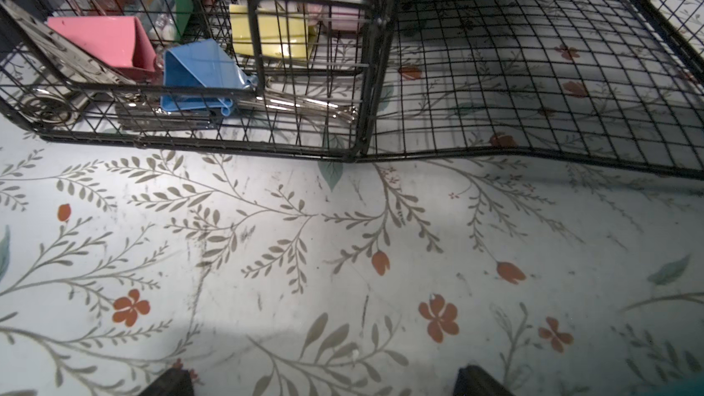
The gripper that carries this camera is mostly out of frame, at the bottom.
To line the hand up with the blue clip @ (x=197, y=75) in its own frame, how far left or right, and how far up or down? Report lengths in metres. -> Shift 0.055 metres left and 0.086 metres up.
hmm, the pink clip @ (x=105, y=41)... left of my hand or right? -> I'd say left.
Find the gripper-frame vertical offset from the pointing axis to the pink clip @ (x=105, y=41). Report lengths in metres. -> The gripper should go 0.101 metres up.
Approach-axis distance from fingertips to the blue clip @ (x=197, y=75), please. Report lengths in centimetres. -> 7.8 centimetres ahead.
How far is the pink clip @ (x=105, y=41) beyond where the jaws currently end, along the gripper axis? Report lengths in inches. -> Around 4.3 inches forward.
